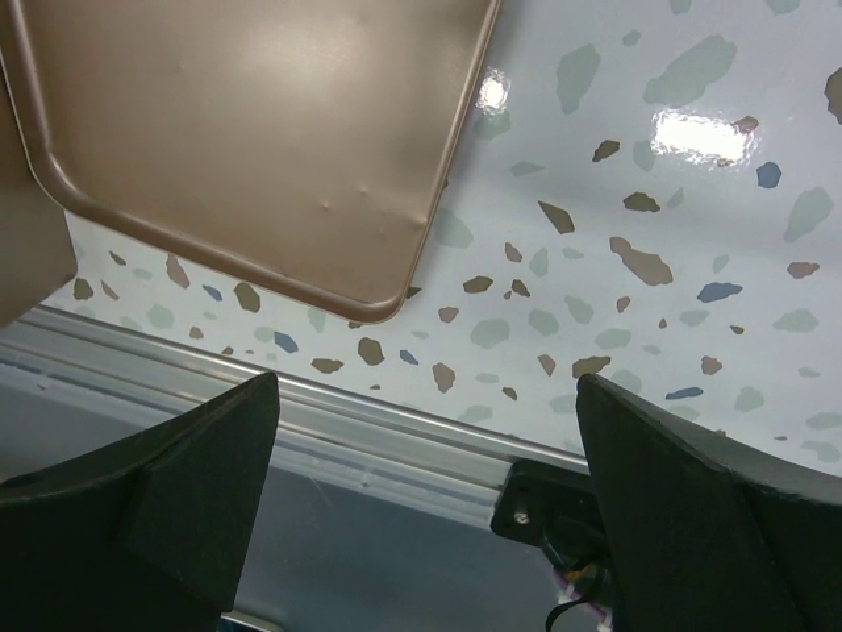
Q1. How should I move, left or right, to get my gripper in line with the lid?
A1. Left.

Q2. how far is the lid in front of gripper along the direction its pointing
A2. 11.5 centimeters.

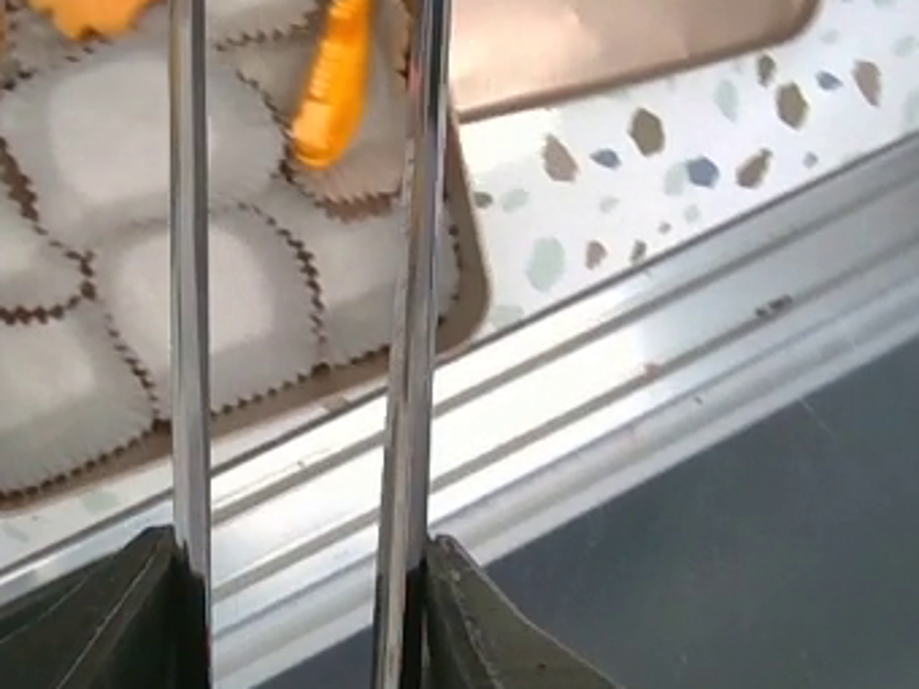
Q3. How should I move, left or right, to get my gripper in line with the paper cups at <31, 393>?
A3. Left.

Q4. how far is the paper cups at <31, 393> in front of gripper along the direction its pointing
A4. 15.5 centimeters.

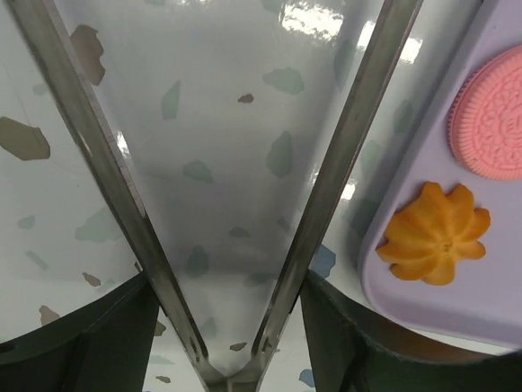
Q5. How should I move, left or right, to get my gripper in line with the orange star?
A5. Right.

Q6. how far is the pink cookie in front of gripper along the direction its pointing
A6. 2.1 centimeters.

